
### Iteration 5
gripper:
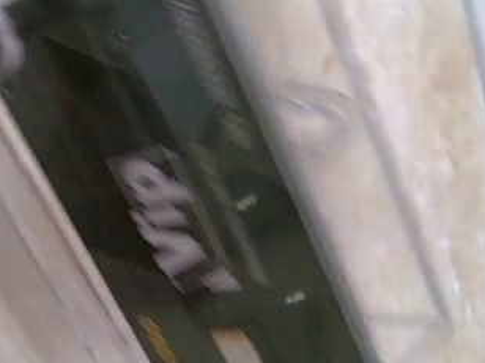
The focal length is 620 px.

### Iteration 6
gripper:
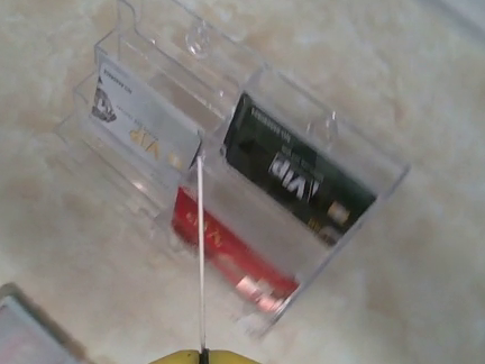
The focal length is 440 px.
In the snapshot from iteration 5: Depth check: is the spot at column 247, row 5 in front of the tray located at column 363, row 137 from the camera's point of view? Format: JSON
{"estimate": true}

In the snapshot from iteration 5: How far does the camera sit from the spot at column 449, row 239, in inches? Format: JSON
{"estimate_in": 13.0}

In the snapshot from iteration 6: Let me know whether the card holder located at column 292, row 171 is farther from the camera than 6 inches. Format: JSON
{"estimate": true}

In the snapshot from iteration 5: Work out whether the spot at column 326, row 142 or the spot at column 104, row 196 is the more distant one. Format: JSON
{"estimate": "spot at column 326, row 142"}

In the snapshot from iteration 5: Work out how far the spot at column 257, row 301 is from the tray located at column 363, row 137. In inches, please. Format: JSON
{"estimate_in": 7.0}

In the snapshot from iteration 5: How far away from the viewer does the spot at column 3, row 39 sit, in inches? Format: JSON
{"estimate_in": 4.4}

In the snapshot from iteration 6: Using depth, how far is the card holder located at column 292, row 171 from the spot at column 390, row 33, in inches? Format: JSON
{"estimate_in": 9.4}

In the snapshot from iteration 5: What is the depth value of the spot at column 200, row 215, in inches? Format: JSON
{"estimate_in": 4.4}

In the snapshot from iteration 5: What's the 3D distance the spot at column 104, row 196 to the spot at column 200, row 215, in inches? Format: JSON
{"estimate_in": 0.8}

